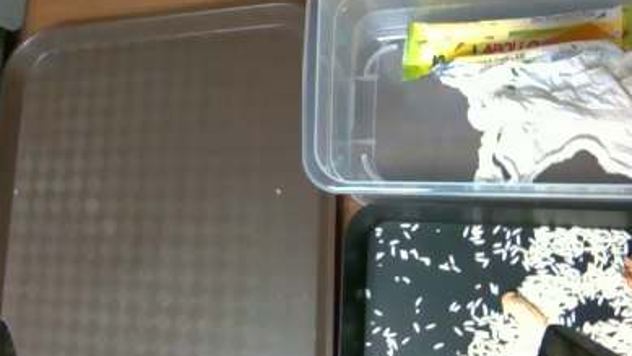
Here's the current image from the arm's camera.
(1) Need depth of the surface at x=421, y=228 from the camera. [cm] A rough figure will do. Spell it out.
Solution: thirty-five centimetres
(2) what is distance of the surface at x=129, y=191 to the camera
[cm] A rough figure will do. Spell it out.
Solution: forty-one centimetres
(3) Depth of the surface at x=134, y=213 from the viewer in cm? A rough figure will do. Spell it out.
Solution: forty centimetres
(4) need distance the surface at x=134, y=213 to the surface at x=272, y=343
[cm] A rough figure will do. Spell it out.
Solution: fifteen centimetres
